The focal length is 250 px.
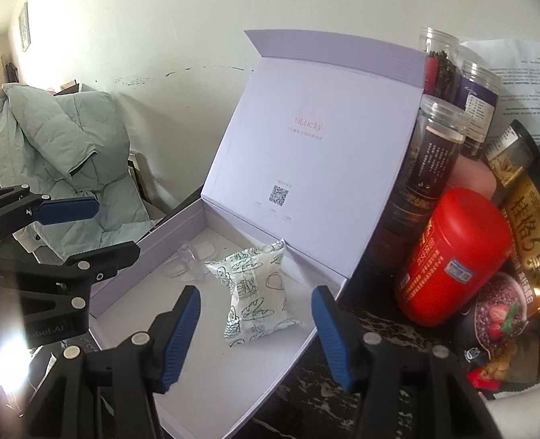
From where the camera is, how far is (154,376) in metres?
0.057

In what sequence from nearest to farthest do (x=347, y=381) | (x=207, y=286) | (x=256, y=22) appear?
(x=347, y=381)
(x=207, y=286)
(x=256, y=22)

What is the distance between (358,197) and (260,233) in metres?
0.123

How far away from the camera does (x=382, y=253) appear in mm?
291

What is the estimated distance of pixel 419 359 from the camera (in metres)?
0.065

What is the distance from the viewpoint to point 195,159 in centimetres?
63.7

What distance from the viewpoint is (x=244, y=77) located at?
423mm

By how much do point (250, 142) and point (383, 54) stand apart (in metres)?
0.194

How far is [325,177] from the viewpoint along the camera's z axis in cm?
25.5

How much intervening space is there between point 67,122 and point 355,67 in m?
0.738

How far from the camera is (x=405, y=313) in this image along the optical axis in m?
0.259

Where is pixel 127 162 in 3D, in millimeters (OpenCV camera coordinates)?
(-487, -199, 732)

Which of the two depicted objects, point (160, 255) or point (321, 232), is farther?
point (160, 255)

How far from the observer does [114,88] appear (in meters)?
0.612

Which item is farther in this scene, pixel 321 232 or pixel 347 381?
pixel 321 232

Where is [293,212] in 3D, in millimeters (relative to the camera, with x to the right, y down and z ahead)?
(25, -8, 271)

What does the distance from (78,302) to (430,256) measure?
11.19 inches

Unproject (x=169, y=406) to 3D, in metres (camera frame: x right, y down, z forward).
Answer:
(-0.099, 0.190, 0.181)

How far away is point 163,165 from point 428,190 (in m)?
0.732

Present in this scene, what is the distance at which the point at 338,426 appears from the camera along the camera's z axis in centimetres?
17.4

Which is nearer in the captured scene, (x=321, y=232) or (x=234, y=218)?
(x=321, y=232)

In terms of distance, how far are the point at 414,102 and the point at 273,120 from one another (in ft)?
0.555

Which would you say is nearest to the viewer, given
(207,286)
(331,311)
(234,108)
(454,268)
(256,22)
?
(331,311)
